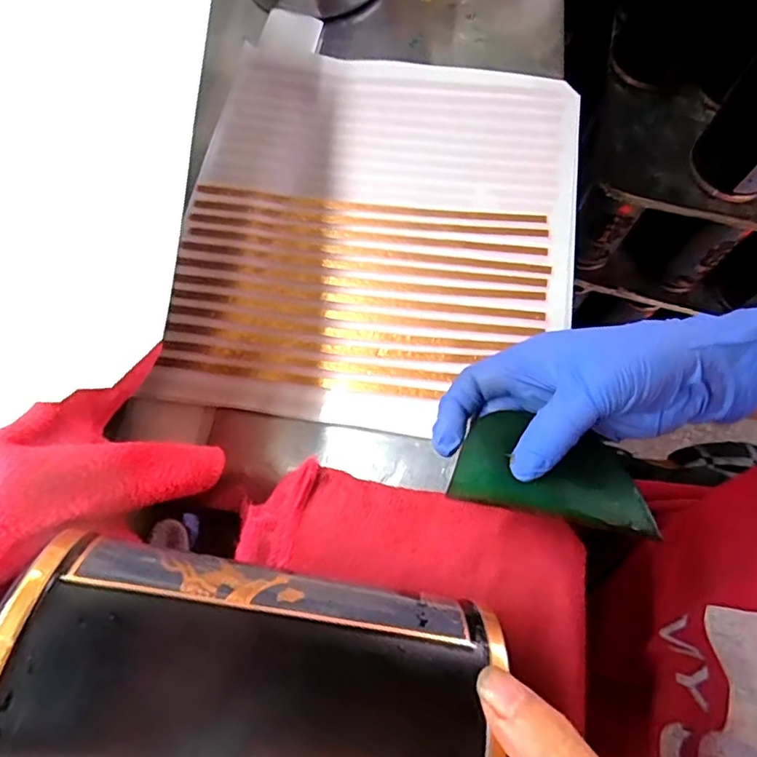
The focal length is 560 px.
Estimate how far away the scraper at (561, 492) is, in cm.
26.6
